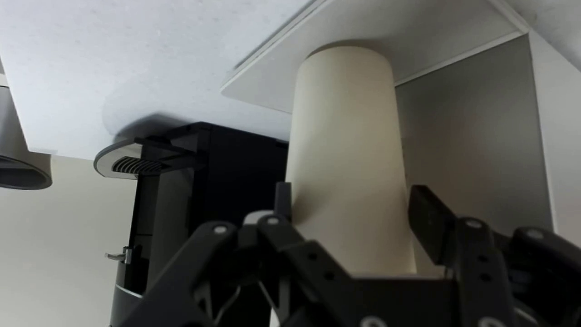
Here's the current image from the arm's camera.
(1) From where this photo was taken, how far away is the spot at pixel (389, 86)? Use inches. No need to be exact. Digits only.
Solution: 8
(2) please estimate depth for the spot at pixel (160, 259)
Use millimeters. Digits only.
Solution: 397
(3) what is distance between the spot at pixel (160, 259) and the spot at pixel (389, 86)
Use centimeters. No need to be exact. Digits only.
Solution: 33
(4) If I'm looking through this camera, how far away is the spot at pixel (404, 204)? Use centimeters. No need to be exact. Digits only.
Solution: 17
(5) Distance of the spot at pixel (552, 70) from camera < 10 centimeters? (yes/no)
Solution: no
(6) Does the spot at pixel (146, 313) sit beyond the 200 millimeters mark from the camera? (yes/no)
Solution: no
